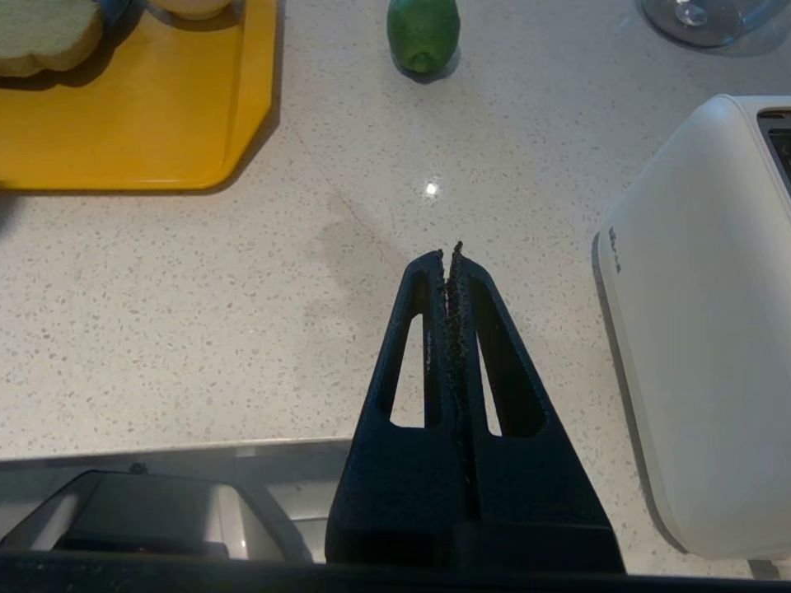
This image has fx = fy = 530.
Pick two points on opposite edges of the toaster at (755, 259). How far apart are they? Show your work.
True size ~ 22.5 cm
Edges: (755, 96), (755, 558)
Size in the image = 558 - 96 = 462 px
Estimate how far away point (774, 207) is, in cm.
23.4
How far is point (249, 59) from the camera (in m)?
0.432
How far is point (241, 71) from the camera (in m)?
0.427
